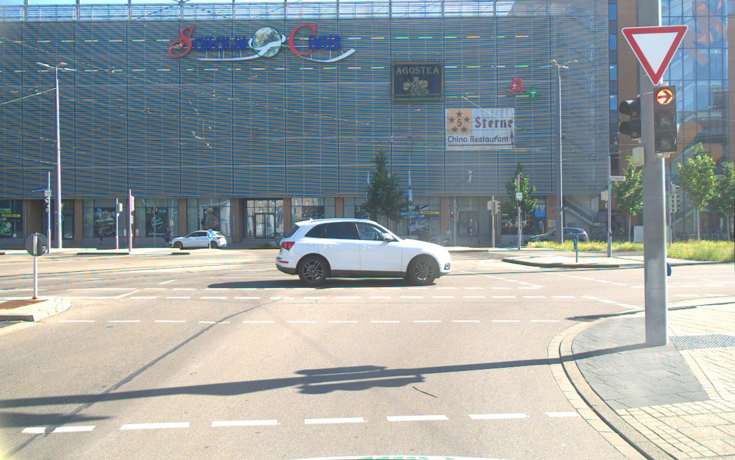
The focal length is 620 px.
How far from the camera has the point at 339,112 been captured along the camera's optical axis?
62663mm

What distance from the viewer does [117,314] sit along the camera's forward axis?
10.3 metres

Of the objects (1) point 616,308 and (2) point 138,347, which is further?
(1) point 616,308

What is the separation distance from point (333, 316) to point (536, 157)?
5517 cm

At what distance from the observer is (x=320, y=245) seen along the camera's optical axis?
15375mm

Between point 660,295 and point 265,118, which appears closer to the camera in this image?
point 660,295

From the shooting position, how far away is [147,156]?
63000mm

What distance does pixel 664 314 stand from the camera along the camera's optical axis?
10.8m

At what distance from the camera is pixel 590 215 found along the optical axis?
6579 centimetres

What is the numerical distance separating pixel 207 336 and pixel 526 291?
27.5 ft

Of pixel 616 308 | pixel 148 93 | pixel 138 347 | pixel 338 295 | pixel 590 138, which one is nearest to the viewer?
pixel 138 347

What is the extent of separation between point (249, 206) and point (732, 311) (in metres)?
58.0

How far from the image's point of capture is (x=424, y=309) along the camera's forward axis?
1159cm

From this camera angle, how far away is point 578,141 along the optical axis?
62247 mm

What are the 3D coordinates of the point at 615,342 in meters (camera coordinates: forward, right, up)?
(8.28, 3.24, -1.48)

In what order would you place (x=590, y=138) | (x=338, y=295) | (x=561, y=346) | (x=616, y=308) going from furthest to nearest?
(x=590, y=138)
(x=338, y=295)
(x=616, y=308)
(x=561, y=346)

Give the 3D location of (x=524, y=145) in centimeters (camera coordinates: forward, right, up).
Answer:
(6246, 1524, 781)

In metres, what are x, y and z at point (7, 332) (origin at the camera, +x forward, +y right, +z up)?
(8.53, -5.05, -1.40)

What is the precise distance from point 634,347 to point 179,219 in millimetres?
60153

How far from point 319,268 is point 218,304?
390 centimetres

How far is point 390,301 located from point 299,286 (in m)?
3.46

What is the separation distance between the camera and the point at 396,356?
7.51 meters

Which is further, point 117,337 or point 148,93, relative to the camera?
point 148,93
